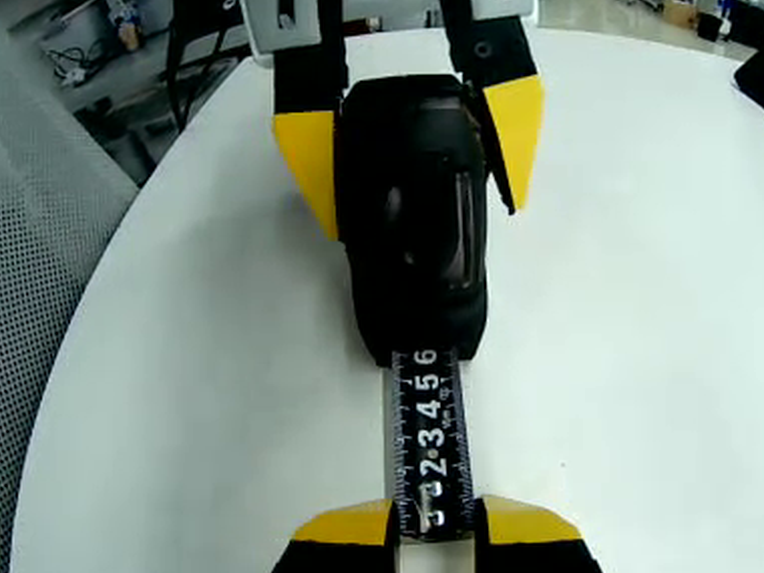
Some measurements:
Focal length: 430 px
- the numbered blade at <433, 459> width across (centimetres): 2
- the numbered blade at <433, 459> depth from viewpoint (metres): 0.13
